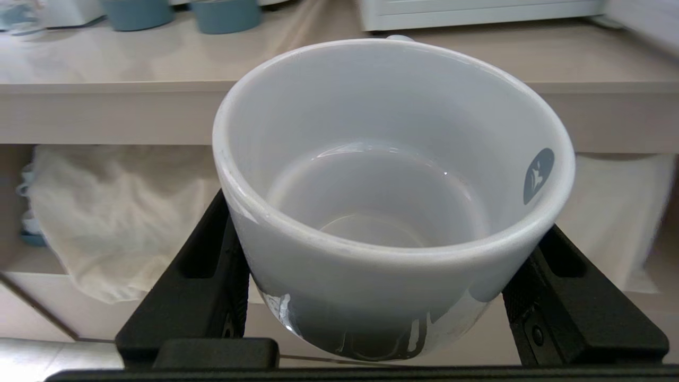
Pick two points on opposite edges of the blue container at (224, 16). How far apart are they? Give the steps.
Actual size ≈ 10.6 cm
Edges: (196, 16), (260, 16)
Size in the image = 260 - 196 = 64 px
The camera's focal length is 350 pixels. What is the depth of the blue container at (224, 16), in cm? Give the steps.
Depth = focal length × actual size / size in the image = 350 × 10.6 / 64 = 58.0 cm
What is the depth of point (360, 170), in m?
0.138
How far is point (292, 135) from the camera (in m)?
0.120
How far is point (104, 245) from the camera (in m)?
0.836
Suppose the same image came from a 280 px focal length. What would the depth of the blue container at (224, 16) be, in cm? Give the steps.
Depth = focal length × actual size / size in the image = 280 × 10.6 / 64 = 46.4 cm
